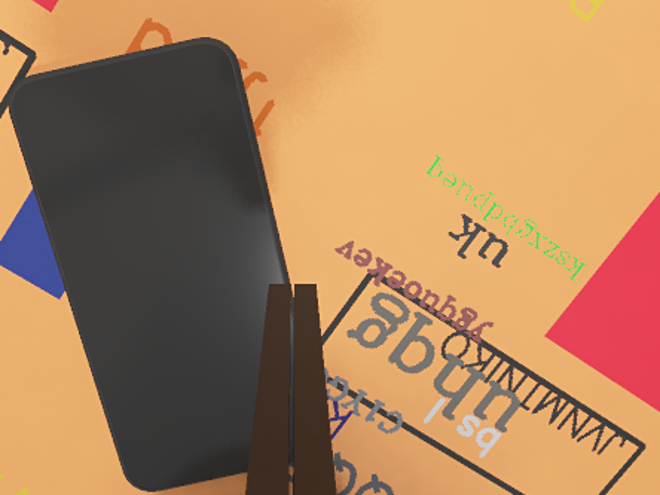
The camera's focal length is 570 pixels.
**Please report the left/right offset of the phone at 159,247 from the gripper.
1) left 4 centimetres
2) right 4 centimetres**
1) left 4 centimetres

**how far left-right is the point at 488,412 relative to the hand
1) left 7 centimetres
2) right 7 centimetres**
2) right 7 centimetres

**What is the current distance between the fingertips and the point at 427,286?
1) 54 centimetres
2) 29 centimetres
3) 9 centimetres
4) 16 centimetres**
3) 9 centimetres

**How far past the fingertips, in the pointing direction, is the phone at 159,247?
1) 6 centimetres
2) 3 centimetres
3) 4 centimetres**
1) 6 centimetres

